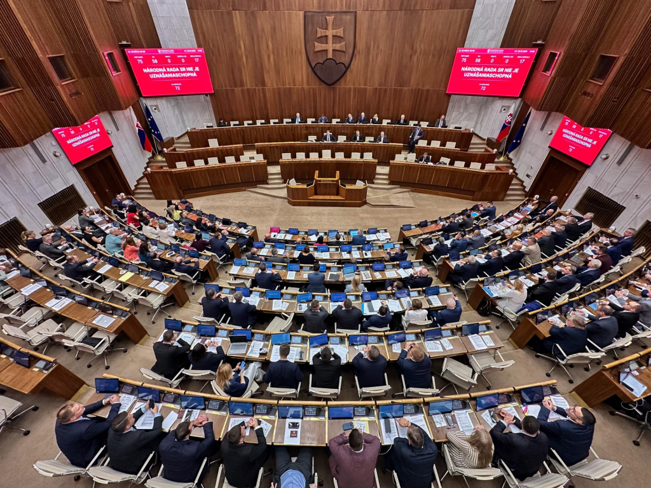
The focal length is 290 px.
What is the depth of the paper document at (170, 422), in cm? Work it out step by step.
Edges: (176, 411), (163, 430)
Real size ≈ 34.3 cm
Apparent size = √((176 - 163)² + (430 - 411)²) = 23 px
Depth = focal length × real size / apparent size = 290 × 34.3 / 23 = 432.5 cm
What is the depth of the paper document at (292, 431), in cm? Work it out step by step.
Edges: (293, 418), (291, 444)
Real size ≈ 38.7 cm
Apparent size = √((293 - 291)² + (444 - 418)²) = 26 px
Depth = focal length × real size / apparent size = 290 × 38.7 / 26 = 431.7 cm
